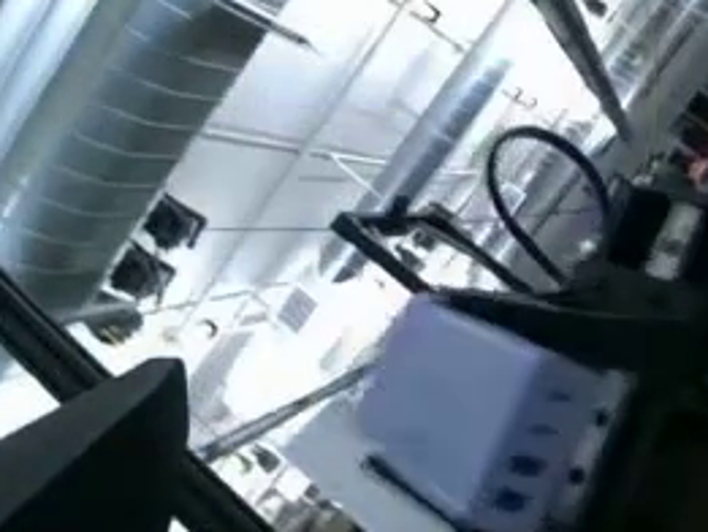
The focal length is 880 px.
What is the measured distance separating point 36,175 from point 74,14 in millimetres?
591

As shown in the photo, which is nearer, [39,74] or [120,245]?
[39,74]

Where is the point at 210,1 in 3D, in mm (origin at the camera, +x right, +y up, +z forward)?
(-431, 797, 2642)

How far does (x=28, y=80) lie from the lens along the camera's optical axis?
94.50 inches

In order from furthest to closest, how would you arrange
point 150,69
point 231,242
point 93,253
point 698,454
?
point 231,242 > point 93,253 > point 150,69 > point 698,454

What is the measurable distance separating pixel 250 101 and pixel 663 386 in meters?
4.132

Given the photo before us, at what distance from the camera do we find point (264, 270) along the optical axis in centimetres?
537.3

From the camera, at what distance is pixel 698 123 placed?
519.8 centimetres

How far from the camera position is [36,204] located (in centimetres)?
281.3

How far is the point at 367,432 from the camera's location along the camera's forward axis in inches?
9.47

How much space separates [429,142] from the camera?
570.6cm

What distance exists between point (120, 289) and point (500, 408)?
13.800 ft

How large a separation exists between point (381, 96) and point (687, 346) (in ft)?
16.553

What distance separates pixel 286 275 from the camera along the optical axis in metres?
5.460

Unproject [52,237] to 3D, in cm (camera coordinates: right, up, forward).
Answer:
(-97.5, 9.4, 288.1)

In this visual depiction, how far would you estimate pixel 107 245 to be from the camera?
3079mm

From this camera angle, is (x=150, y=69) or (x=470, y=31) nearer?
(x=150, y=69)

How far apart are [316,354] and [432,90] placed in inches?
72.55

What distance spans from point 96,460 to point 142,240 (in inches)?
168.04

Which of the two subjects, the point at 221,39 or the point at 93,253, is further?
the point at 93,253

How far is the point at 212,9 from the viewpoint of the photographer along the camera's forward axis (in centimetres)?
267.1

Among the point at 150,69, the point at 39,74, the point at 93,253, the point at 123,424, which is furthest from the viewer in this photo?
the point at 93,253

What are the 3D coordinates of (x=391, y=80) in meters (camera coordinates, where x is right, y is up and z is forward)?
(0.228, 1.100, 5.177)
